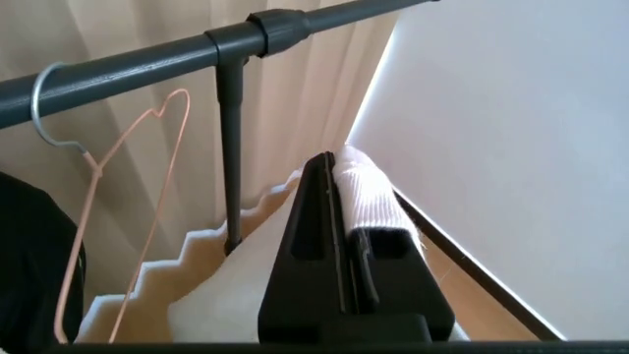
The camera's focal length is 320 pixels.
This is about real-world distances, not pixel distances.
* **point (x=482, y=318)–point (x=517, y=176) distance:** 655 millimetres
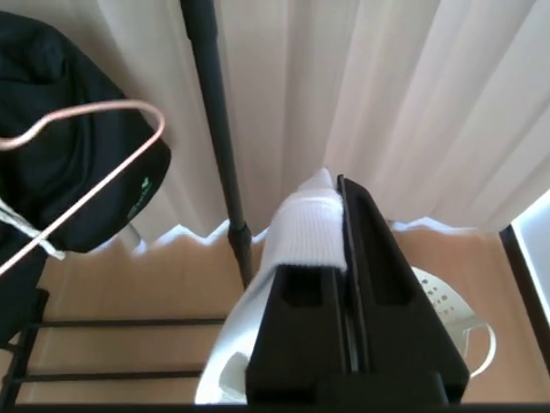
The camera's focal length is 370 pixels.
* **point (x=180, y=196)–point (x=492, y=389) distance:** 1184 millimetres
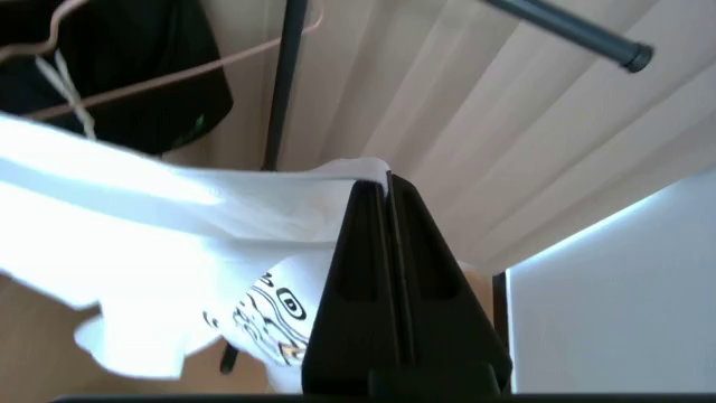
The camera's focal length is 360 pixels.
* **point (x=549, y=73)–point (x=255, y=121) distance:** 795 millimetres
